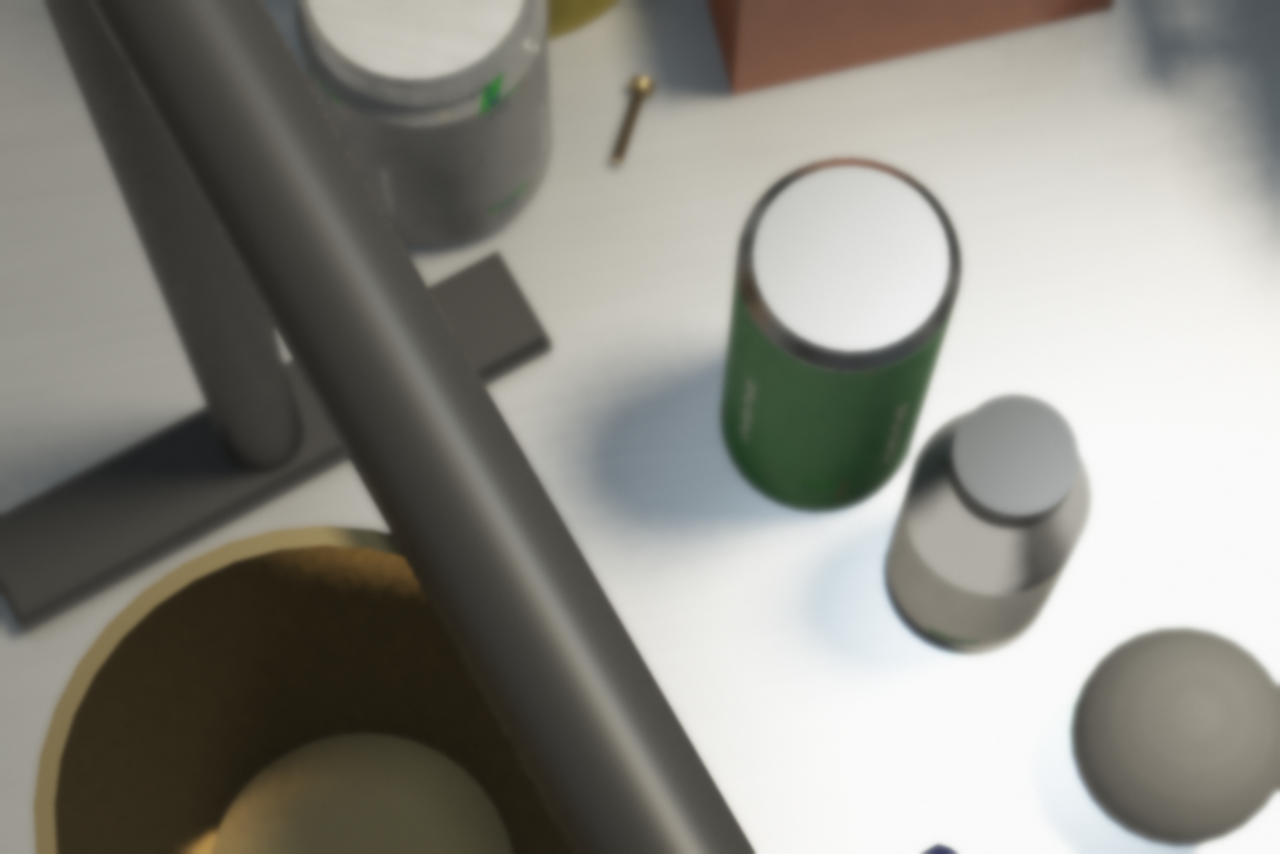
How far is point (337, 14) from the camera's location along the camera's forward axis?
32.08 inches

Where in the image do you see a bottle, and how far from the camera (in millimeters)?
(987,525), 793 millimeters

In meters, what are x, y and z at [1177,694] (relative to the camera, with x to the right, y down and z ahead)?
(0.133, 0.066, 0.827)

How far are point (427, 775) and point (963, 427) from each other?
0.869 feet

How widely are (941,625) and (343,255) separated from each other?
1.354 ft

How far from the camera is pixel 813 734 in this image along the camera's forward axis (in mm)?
880

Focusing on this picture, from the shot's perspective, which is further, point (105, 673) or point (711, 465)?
point (711, 465)

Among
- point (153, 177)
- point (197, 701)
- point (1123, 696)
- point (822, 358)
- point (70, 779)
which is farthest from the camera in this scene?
point (1123, 696)

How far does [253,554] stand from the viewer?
0.481 m

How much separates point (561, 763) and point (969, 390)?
1.534 feet

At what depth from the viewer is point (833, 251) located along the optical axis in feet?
2.549

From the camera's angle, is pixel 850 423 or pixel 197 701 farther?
pixel 850 423

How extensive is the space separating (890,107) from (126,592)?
249mm

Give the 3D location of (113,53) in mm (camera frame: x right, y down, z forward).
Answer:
(-97, -69, 616)

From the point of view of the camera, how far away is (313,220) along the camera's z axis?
1.556ft

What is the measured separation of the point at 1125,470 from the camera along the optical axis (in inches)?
35.50

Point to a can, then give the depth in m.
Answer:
[836, 331], 0.771 m

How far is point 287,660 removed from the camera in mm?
518

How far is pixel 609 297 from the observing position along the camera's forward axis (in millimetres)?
915
